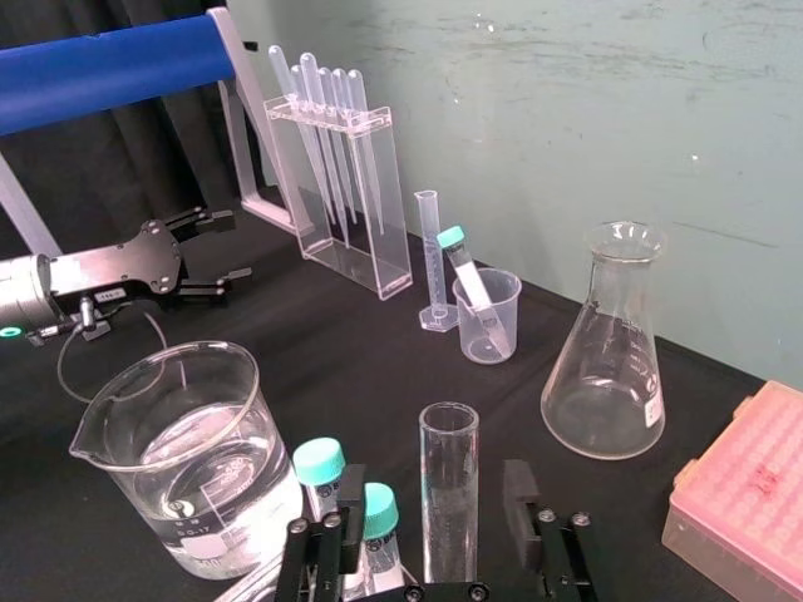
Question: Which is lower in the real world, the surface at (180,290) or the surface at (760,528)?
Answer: the surface at (760,528)

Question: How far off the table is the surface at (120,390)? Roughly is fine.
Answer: around 5 in

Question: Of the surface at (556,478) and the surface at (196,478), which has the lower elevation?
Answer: the surface at (556,478)

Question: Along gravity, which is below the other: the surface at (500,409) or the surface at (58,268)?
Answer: the surface at (500,409)

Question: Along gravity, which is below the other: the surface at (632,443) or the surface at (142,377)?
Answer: the surface at (632,443)

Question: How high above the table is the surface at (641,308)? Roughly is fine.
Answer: around 4 in

